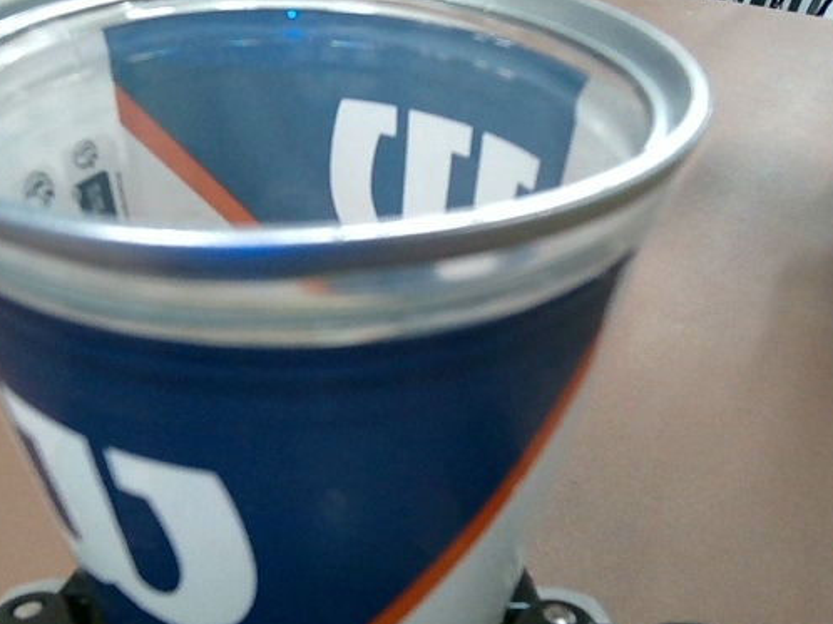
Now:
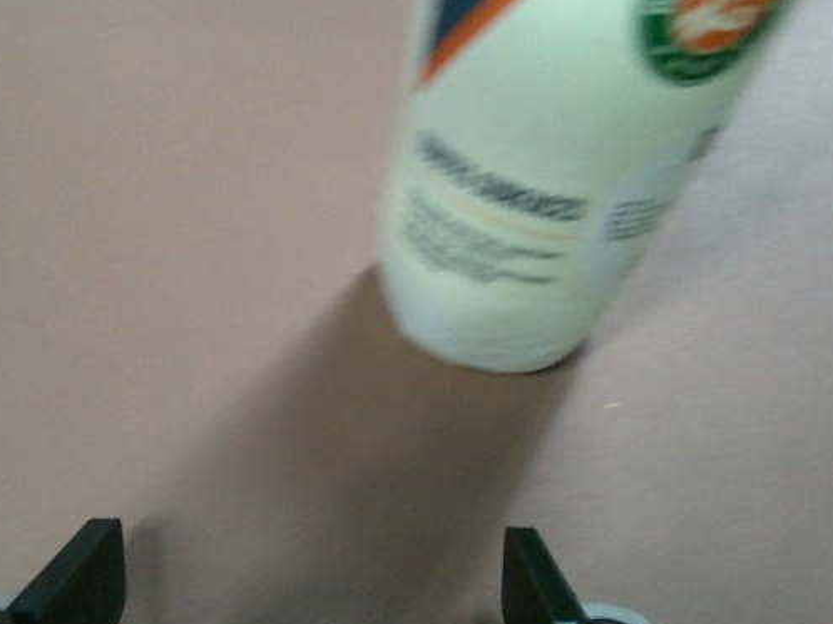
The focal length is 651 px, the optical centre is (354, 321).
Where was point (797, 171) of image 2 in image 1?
[651, 506]
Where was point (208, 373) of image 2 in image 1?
out of view
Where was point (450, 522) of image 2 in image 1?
out of view
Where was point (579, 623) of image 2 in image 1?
on the gripper
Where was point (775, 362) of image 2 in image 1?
out of view
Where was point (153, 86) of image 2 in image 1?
out of view
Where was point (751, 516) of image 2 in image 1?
out of view
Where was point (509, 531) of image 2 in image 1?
on the gripper
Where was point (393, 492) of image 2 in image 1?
out of view
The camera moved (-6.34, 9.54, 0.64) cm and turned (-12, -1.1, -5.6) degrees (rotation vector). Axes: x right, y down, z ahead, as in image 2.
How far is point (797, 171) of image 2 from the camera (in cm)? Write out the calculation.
In image 1: (651, 506)
Lens distortion: small
Corrected for the turn = (651, 506) rotated by (12, 1.1, 5.6) degrees = (641, 394)
Disparity in y = 394 - 171 = 223 px
Pixels from centre = 394 - 321 = 73 px
Depth = (focal length * move down - pixels from centre * move ahead) / disparity = (651 * 9.54 - 73 * 0.64) / 223 = (6210.54 - 46.72) / 223 = 6163.82 / 223 = 27.6 cm
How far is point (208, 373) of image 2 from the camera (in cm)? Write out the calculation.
In image 1: out of view, so can't triangulate
Depth: about 18.4 cm
